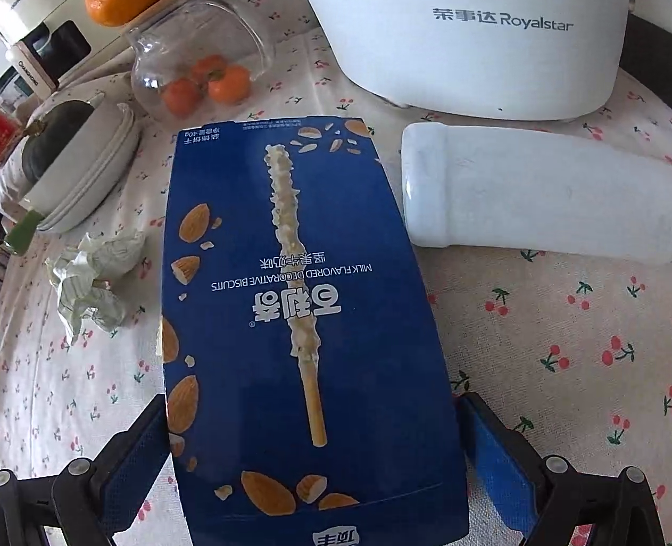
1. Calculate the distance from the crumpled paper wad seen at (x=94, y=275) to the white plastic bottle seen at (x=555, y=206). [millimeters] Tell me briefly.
About 223 mm.
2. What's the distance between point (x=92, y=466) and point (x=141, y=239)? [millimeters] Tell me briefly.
Estimated: 168 mm.
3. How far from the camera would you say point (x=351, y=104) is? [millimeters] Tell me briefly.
Looks like 200 mm.
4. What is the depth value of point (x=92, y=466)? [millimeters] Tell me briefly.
56 mm or so.
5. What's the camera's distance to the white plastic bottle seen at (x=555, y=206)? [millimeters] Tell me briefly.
Somewhere near 93 mm.
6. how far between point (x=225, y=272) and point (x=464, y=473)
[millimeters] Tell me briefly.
About 100 mm, straight-line.
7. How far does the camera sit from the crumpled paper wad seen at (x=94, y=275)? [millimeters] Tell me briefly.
About 152 mm from the camera.
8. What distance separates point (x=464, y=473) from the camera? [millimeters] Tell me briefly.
Around 80 mm.
